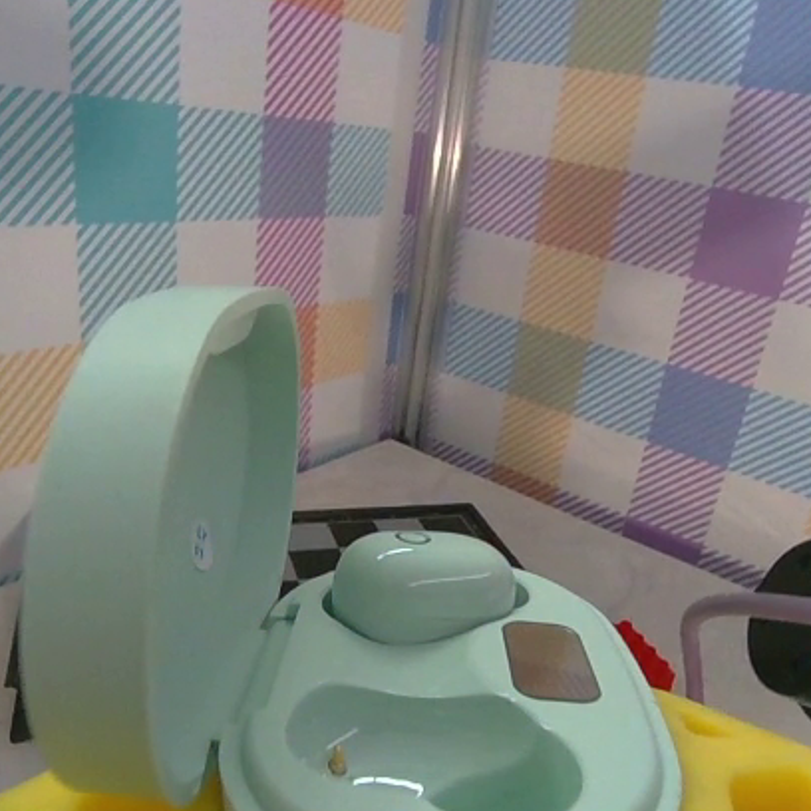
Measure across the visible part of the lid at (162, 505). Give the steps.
Physical span ~ 3.9 cm
Edges: (118, 792), (196, 289)
Span in the image = sqrt((196 - 118)**2 + (792 - 289)**2) = 509 px
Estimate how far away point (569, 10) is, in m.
0.770
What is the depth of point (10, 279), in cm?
53.4
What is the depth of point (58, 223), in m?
0.549
